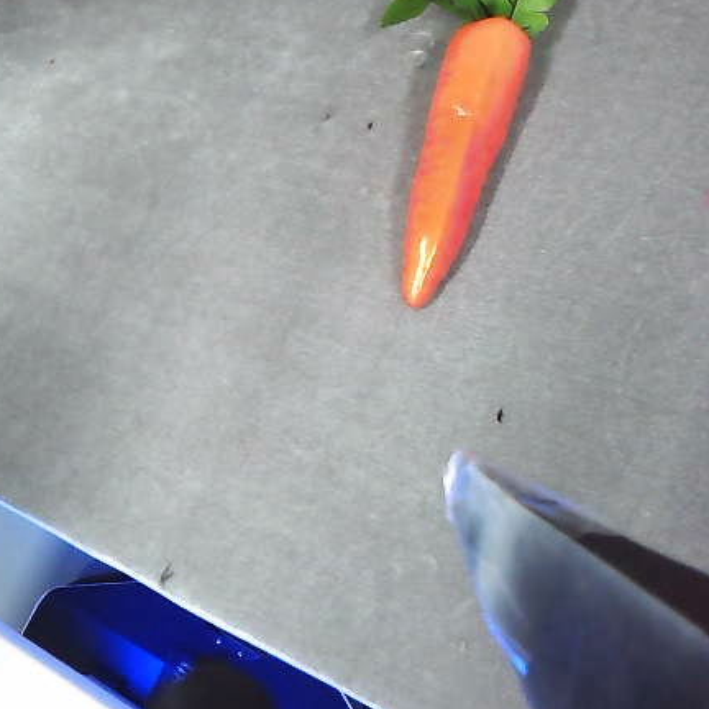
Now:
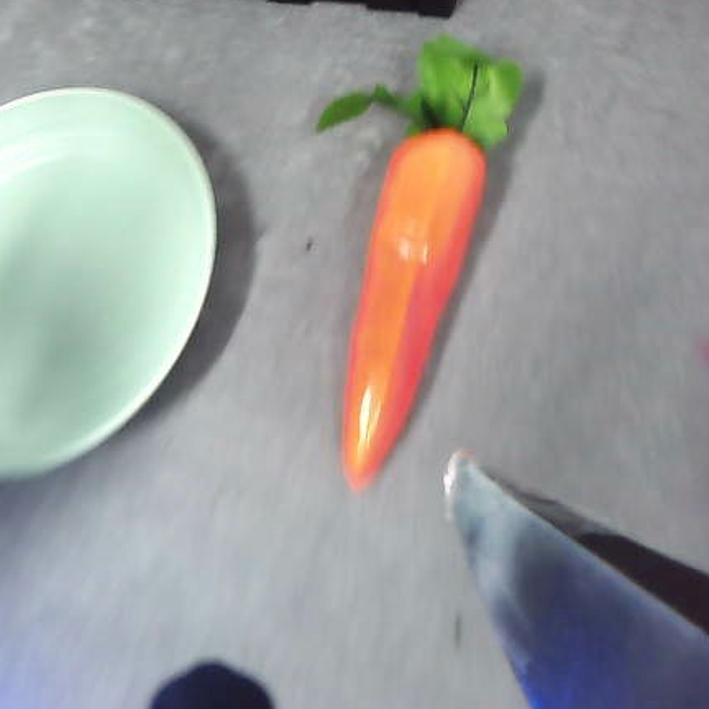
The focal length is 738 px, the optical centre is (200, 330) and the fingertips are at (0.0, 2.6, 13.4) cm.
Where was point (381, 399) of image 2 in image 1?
[439, 233]
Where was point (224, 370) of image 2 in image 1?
[295, 226]
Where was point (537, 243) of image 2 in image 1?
[571, 118]
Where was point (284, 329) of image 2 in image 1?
[349, 192]
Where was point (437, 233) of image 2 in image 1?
[489, 102]
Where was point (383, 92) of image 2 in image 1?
out of view
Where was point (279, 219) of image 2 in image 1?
[344, 105]
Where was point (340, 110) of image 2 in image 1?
[401, 8]
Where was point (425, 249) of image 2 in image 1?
[479, 115]
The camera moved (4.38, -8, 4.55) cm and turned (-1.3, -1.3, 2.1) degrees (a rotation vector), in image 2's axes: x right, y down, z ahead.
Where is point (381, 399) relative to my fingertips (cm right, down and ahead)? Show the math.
Same point in image 1: (439, 233)
Lens distortion: small
With the camera's turn undone = (439, 233) rotated by (1.3, 1.3, -2.1) degrees = (454, 206)
Shift in y = 206 - 399 = -193 px
Pixels from centre = 206 - 330 = -124 px
Depth = (focal length × move down - pixels from centre × move ahead) / shift = (738 × (-8) - (-124) × 4.55) / (-193) = (-5904 - (-564.2)) / (-193) = -5339.8 / (-193) = 27.7 cm
Right of the camera = (x - centre x) × depth / focal length = (381 - 200) × 27.7 / 738 = 6.8 cm
Down from the camera = (y - centre y) × depth / focal length = (399 - 330) × 27.7 / 738 = 2.6 cm
Offset = (right, down, depth) - fingertips = (6.8, 2.6, 27.7) - (0.0, 2.6, 13.4) = (6.8, 0.0, 14.3) cm
Between the fingers? no
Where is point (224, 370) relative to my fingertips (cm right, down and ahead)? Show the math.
Same point in image 1: (295, 226)
Lens distortion: small
With the camera's turn undone = (295, 226) rotated by (1.3, 1.3, -2.1) degrees = (308, 205)
Shift in y = 205 - 370 = -165 px
Pixels from centre = 205 - 330 = -125 px
Depth = (focal length × move down - pixels from centre × move ahead) / shift = (738 × (-8) - (-125) × 4.55) / (-165) = (-5904 - (-568.75)) / (-165) = -5335.25 / (-165) = 32.3 cm
Right of the camera = (x - centre x) × depth / focal length = (224 - 200) × 32.3 / 738 = 1.1 cm
Down from the camera = (y - centre y) × depth / focal length = (370 - 330) × 32.3 / 738 = 1.8 cm
Offset = (right, down, depth) - fingertips = (1.1, 1.8, 32.3) - (0.0, 2.6, 13.4) = (1.1, -0.8, 18.9) cm
Between the fingers? no
